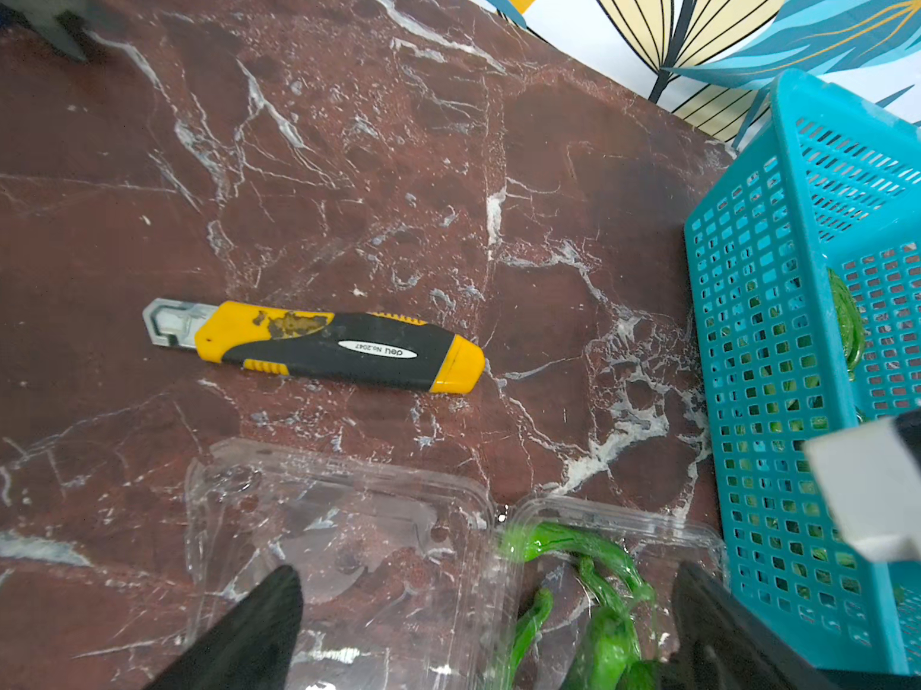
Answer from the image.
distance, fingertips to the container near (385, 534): 12.4 cm
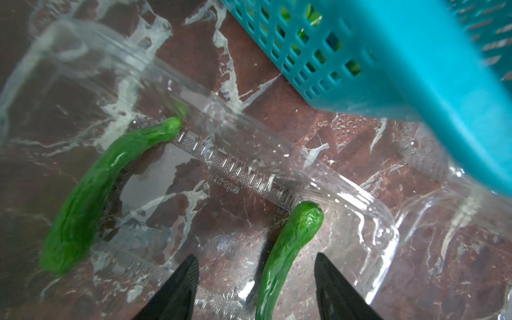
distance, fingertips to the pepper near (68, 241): 10.7 cm
